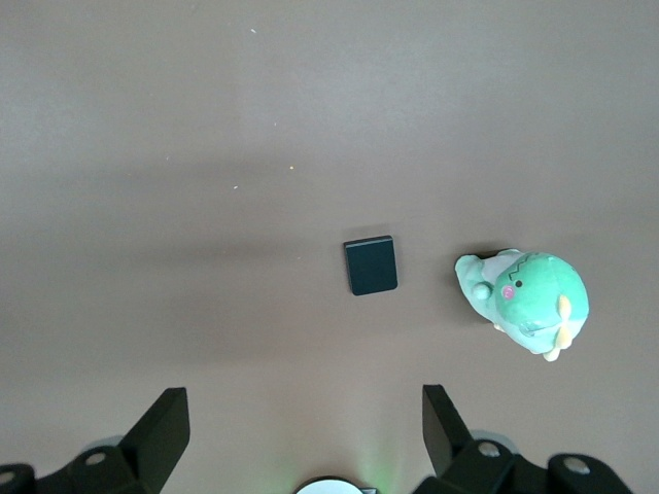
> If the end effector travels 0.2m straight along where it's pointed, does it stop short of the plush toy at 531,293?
yes
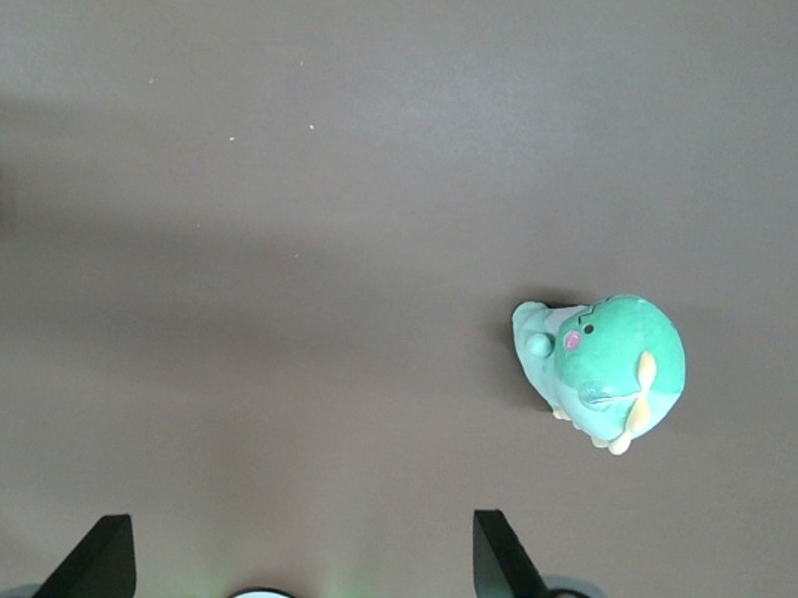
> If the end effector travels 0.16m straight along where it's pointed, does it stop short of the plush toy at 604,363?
yes
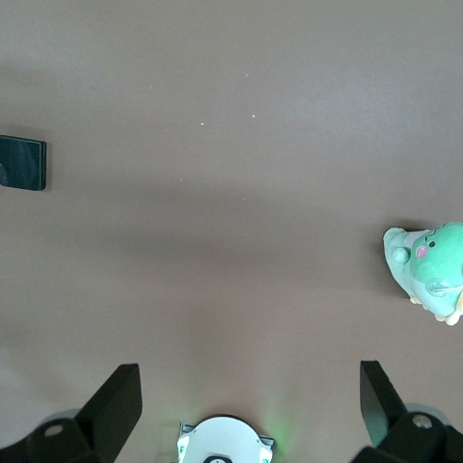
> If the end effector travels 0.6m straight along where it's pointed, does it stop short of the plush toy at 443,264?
no
